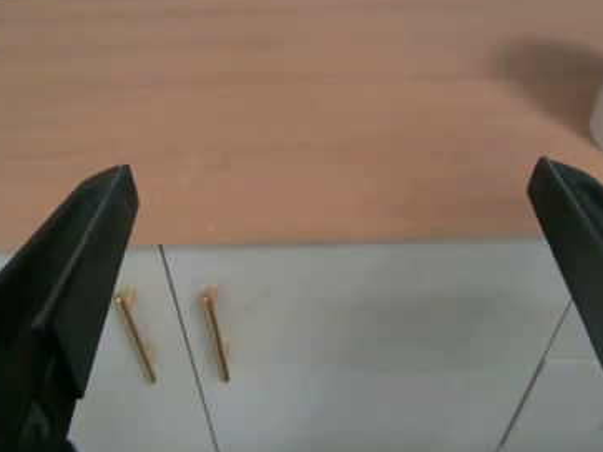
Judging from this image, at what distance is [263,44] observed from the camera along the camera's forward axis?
70.2 cm

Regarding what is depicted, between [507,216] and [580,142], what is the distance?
147 millimetres

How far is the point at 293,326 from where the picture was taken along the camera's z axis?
56.3 cm

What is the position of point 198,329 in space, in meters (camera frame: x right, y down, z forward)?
(-0.108, 0.107, 0.564)

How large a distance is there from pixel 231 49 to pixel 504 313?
454 millimetres

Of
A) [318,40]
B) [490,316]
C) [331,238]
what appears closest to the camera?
[331,238]

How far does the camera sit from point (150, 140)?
1.759ft

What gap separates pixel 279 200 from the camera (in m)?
0.468

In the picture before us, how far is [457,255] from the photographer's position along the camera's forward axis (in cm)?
48.5

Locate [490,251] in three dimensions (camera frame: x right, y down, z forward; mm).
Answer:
(167, 22, 486)

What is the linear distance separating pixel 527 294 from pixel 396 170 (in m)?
0.184

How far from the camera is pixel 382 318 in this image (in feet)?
1.829

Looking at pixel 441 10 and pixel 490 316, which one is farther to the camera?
pixel 441 10

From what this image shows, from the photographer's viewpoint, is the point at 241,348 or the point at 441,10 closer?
the point at 241,348

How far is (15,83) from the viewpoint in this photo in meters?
0.629

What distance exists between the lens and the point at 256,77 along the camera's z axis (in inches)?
24.84

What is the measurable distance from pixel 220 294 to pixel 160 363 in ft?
0.507

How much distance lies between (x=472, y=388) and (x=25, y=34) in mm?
760

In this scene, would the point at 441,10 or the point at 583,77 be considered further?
the point at 441,10

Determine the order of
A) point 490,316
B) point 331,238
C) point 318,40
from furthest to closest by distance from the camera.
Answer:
point 318,40 > point 490,316 > point 331,238

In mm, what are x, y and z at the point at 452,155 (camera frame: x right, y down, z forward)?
(142, -67, 513)

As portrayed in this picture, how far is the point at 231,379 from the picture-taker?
25.48 inches

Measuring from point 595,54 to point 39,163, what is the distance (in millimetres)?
653
